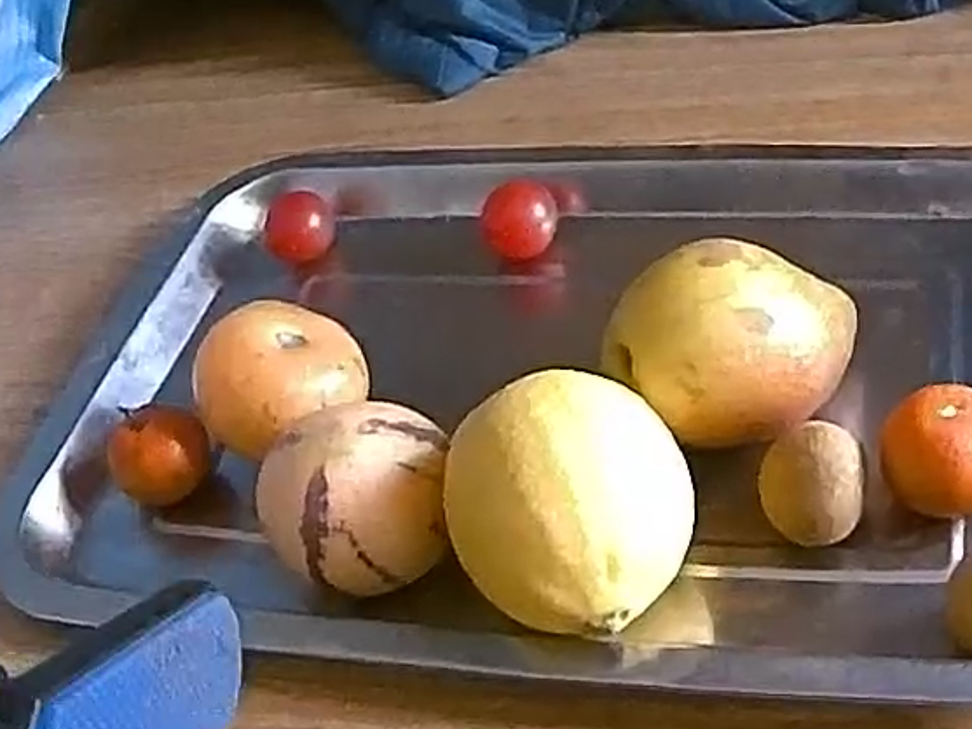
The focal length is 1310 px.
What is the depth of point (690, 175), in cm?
42.2
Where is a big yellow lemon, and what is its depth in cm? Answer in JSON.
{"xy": [568, 501], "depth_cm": 27.4}
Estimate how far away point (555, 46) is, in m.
0.525
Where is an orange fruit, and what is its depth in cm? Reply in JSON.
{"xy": [280, 374], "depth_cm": 33.4}
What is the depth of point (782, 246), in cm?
40.5
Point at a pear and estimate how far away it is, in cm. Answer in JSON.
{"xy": [733, 340], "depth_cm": 30.9}
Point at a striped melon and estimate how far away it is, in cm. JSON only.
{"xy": [351, 496], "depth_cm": 29.4}
